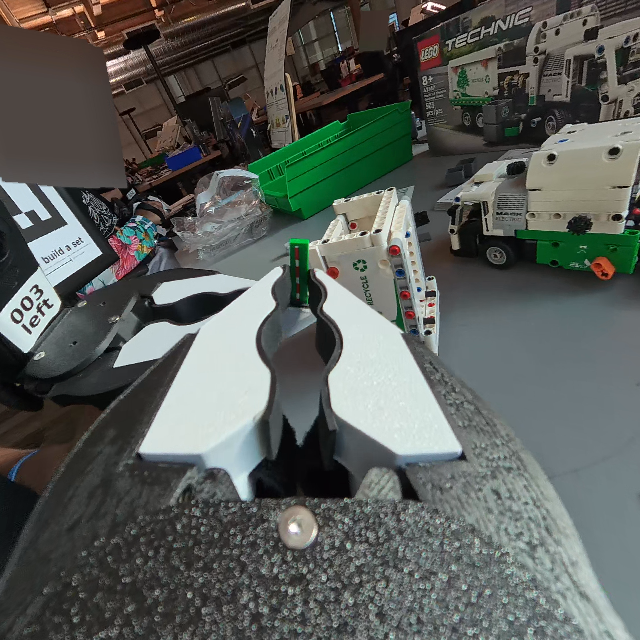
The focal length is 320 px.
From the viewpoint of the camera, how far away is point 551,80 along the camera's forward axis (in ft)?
1.382

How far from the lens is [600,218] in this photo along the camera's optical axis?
0.224m

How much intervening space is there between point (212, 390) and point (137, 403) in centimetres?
1.7

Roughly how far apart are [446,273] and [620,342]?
14.1 cm

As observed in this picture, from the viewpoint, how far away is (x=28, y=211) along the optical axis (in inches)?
17.46

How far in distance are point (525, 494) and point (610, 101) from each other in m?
0.542

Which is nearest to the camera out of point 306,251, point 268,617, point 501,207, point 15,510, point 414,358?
point 268,617

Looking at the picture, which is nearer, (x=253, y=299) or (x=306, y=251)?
(x=253, y=299)

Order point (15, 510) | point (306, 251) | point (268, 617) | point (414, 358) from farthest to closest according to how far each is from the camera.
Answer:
point (15, 510) → point (306, 251) → point (414, 358) → point (268, 617)

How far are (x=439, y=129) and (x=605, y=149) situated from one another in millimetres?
436

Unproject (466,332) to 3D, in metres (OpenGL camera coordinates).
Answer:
(0.112, -0.009, -0.258)

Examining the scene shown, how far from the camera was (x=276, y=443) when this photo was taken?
0.080 m

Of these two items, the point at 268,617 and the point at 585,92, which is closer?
the point at 268,617

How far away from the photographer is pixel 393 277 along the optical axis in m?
0.198

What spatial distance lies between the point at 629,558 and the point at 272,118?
1.507 m

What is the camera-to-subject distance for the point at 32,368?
160 millimetres

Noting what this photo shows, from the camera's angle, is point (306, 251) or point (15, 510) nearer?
point (306, 251)

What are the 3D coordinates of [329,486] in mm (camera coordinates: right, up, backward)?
(4, -96, -194)

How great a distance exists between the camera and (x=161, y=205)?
97.9cm

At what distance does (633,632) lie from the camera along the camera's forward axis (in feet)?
0.420

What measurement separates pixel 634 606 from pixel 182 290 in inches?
9.33

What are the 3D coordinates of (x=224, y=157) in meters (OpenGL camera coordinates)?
(-0.889, 1.503, -2.844)

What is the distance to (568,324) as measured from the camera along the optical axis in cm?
23.4
